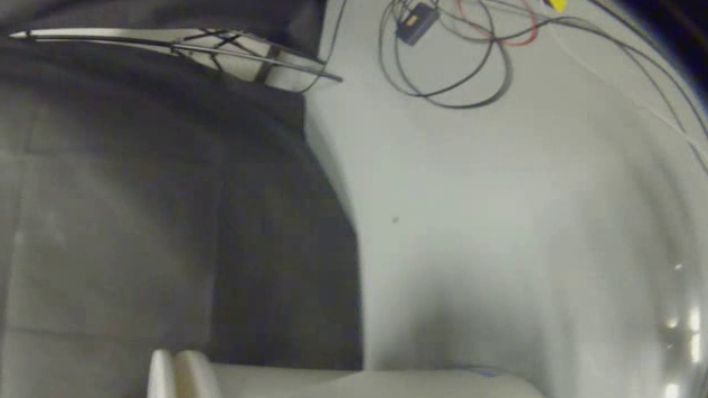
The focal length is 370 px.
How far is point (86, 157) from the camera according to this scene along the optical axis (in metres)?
0.535

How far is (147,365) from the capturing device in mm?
454

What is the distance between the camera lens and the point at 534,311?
1.328ft

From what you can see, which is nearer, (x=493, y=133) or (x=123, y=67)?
(x=493, y=133)

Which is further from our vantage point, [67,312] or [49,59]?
[49,59]

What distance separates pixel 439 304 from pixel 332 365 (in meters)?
0.256

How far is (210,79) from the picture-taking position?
843mm

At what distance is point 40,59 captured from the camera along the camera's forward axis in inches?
22.97

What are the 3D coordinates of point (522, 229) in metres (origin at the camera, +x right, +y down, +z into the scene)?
(0.224, 0.027, 0.446)

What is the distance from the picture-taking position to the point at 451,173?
57.0 centimetres

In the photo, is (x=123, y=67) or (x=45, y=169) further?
(x=123, y=67)

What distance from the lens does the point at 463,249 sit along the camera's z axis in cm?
52.7

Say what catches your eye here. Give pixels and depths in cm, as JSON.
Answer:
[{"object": "black cloth booth wall", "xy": [56, 268], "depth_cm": 43.3}]

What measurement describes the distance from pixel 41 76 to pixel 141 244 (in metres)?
0.527

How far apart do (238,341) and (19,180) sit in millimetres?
527

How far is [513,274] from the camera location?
0.444 meters

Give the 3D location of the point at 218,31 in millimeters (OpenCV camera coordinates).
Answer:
(-298, -544, 864)

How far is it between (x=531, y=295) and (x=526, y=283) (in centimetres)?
1.9
